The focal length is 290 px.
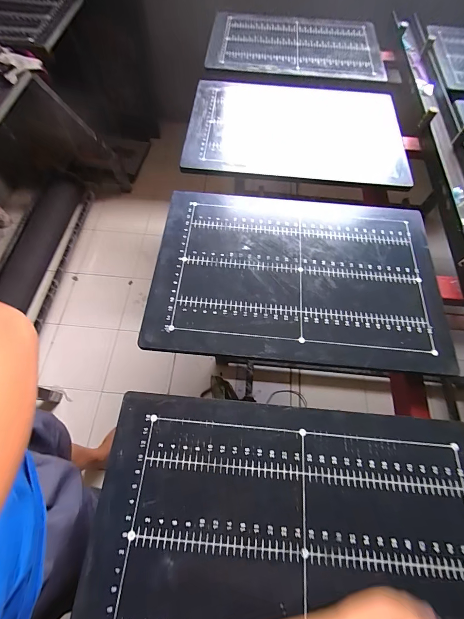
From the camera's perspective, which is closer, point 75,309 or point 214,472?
point 214,472

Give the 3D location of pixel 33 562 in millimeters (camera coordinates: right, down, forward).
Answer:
(-263, 335, 378)

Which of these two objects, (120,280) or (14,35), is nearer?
(14,35)

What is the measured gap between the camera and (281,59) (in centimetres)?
99.2

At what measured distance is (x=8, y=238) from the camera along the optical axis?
184.9 cm

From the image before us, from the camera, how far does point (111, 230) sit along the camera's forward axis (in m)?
1.854

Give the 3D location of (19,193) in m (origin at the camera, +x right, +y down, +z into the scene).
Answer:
(-1.442, -0.788, 1.941)

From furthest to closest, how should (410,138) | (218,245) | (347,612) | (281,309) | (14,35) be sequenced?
(14,35) → (410,138) → (218,245) → (281,309) → (347,612)

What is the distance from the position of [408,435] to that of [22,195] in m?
2.443

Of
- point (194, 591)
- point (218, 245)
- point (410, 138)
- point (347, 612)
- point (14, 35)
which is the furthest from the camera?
point (14, 35)

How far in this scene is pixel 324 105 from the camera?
93.8 cm

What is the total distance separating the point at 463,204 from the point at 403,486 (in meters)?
0.618

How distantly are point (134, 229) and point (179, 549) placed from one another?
1.752 m

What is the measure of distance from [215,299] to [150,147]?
2008 millimetres

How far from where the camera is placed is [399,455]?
466 millimetres

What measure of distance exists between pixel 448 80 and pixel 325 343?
1.130 meters

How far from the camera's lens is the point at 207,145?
0.787 metres

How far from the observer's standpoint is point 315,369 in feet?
4.500

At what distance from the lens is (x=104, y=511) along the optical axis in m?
0.423

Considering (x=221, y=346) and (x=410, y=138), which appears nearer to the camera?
(x=221, y=346)

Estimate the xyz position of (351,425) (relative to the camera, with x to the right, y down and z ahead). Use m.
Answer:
(0.201, 0.195, 0.480)

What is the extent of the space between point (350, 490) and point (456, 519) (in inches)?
6.30

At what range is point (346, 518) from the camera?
1.409ft
